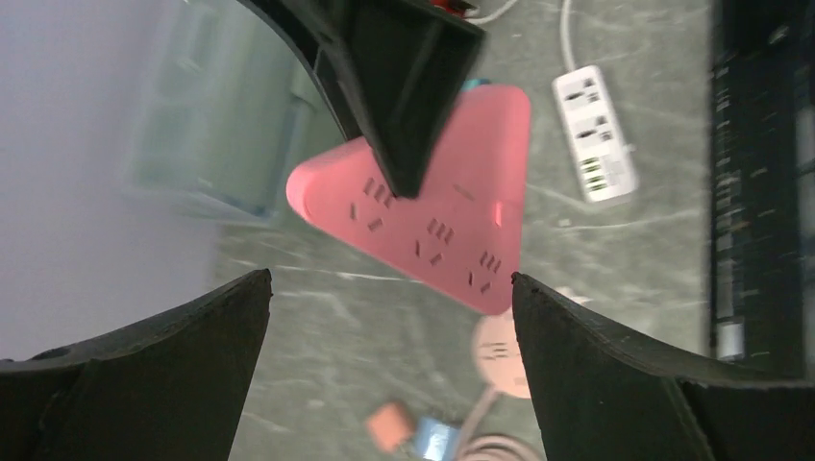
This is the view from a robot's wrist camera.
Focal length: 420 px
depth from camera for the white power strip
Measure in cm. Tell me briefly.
About 44.3cm from the camera.

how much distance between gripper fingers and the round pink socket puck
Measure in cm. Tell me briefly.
Close to 33.2cm.

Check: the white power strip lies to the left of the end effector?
No

